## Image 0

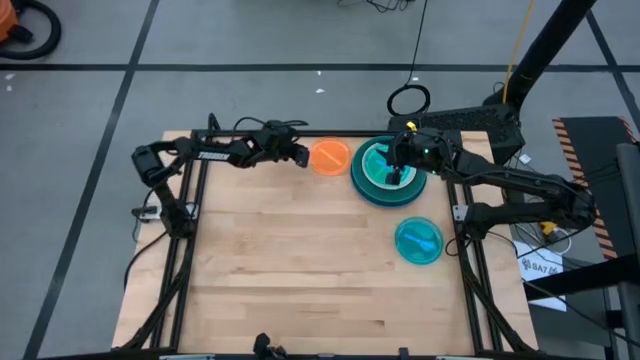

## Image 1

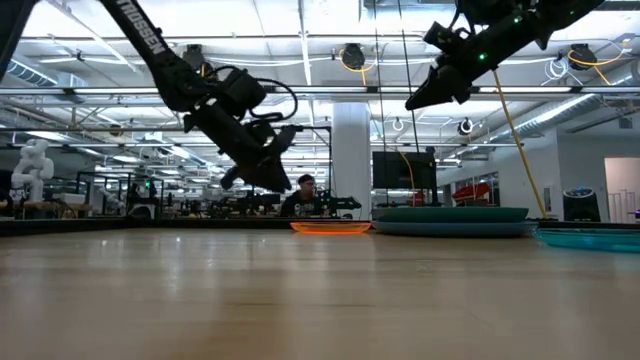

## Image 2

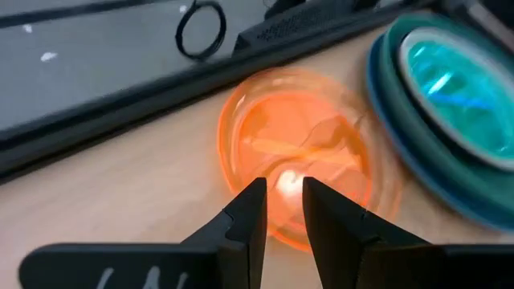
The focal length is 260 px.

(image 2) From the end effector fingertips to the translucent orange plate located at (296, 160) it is 10.2 centimetres.
